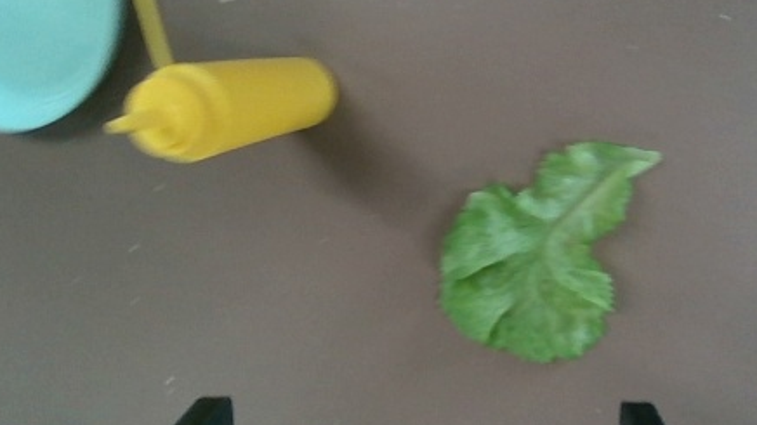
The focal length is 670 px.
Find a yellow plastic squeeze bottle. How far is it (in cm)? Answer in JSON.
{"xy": [191, 110], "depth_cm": 30.5}
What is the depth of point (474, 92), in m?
0.428
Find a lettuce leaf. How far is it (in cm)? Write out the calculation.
Position in the image: (528, 292)
Edge pixels: (504, 349), (570, 146)
Apparent span = sqrt((570 - 504)**2 + (349 - 146)**2) = 213 px
Real span ~ 14.0 cm
Depth = focal length * real span / apparent span = 670 * 14.0 / 213 = 44.0 cm
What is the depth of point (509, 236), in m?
0.422
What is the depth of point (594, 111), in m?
0.414
